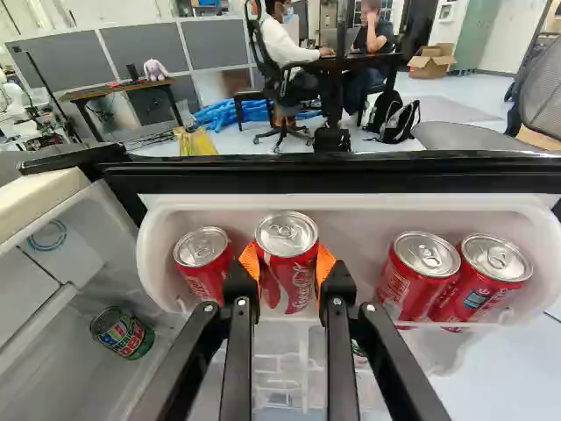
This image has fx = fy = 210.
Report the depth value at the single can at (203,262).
19.6 centimeters
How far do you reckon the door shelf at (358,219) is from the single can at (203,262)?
15.5 centimeters
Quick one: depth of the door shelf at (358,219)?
20.7 centimeters
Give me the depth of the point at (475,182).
17.9 centimeters
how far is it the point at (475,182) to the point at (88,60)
356.8 centimeters
